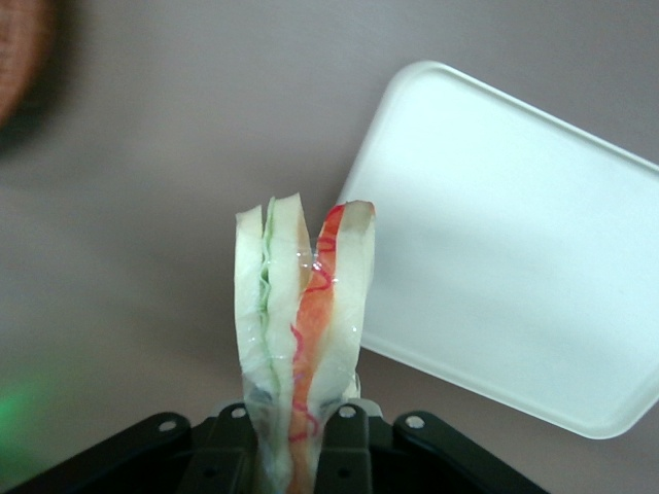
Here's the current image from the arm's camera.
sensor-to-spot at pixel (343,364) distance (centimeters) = 12.3
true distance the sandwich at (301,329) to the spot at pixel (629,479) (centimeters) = 52.7
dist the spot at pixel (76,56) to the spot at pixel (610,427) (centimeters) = 63.2
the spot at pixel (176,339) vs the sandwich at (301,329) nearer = sandwich at (301,329)
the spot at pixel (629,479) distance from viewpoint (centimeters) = 45.0
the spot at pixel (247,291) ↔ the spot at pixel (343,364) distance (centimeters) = 4.1
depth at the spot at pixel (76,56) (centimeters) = 33.7
